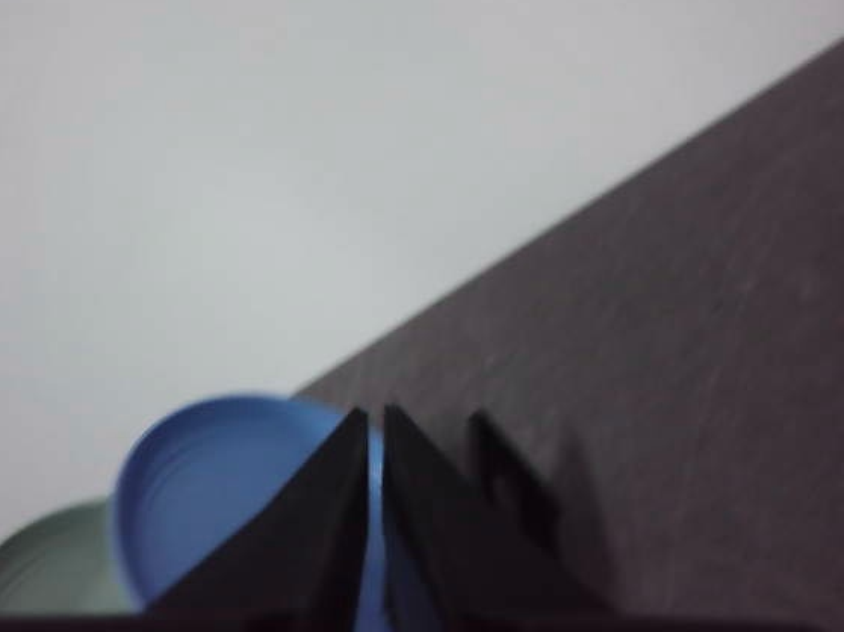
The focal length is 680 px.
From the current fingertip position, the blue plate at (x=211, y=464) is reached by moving 9.0 cm to the left, 16.7 cm down and 20.9 cm forward.
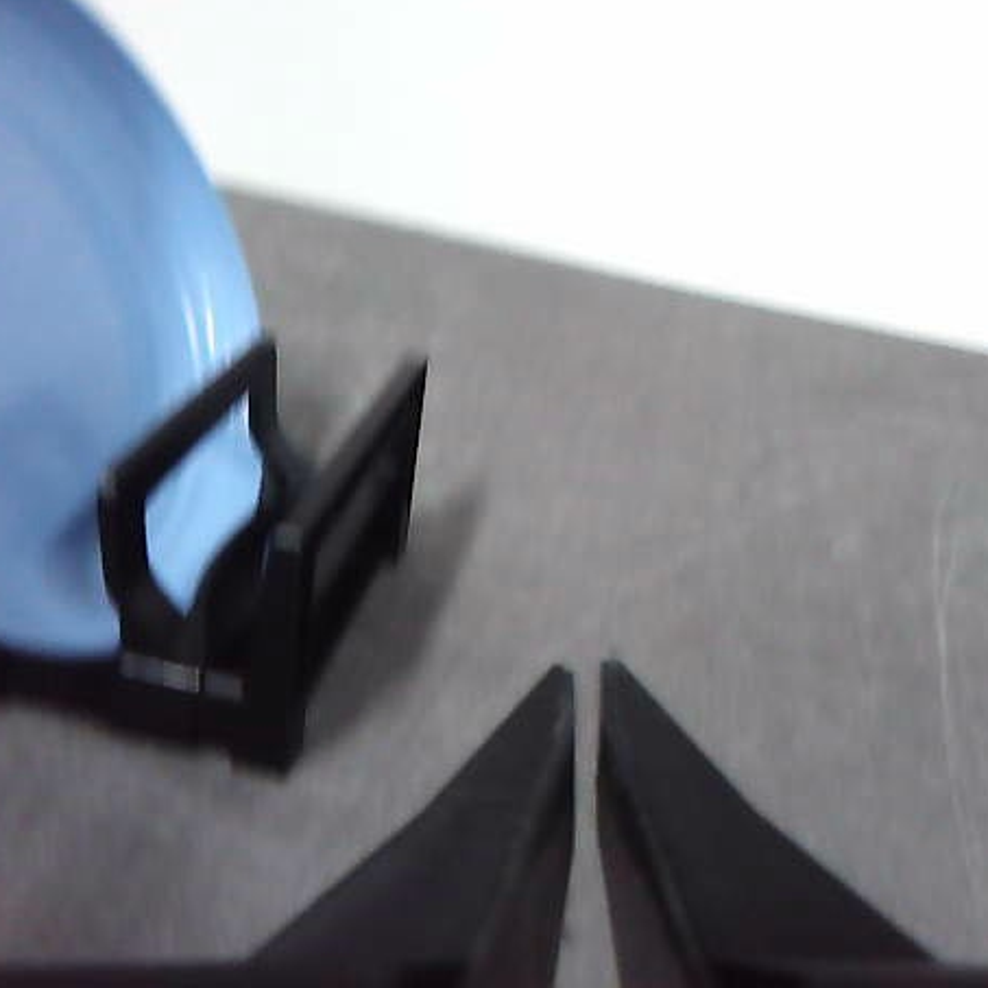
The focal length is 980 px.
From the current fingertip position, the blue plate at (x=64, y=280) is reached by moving 16.7 cm to the left, 1.2 cm up and 21.4 cm forward.
